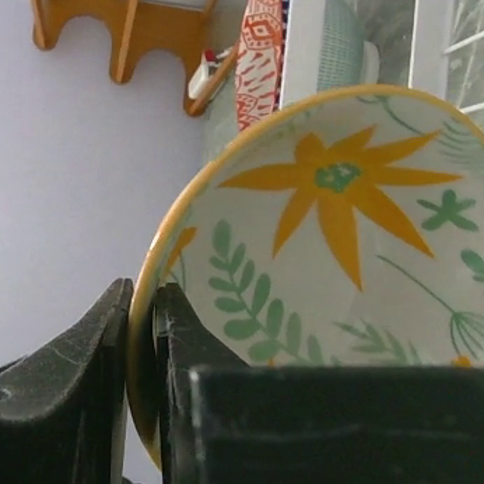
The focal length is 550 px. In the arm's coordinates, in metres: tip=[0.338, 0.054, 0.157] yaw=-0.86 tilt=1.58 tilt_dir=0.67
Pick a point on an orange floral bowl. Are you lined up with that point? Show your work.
Orange floral bowl: pixel (347, 234)
Going straight down, the gripper lands at: (252, 293)
Error right in the picture ≈ 0.008 m
Error up in the picture ≈ 0.020 m
Picture right, in the arm's axes = (cos(yaw), sin(yaw)) = (cos(-0.86), sin(-0.86)) = (0.652, -0.758)
Picture up, in the arm's axes = (-sin(yaw), cos(yaw)) = (0.758, 0.652)
Move = error right × picture right + error up × picture up = 0.008 × (0.652, -0.758) + 0.020 × (0.758, 0.652) = (0.020, 0.007) m
Goal = tip + move = (0.338, 0.054) + (0.020, 0.007) = (0.358, 0.061) m
Distance to move = √(0.020² + 0.007²) = 0.021 m
Lined up (within 0.02 m)? 0.021 ≥ 0.02, so no
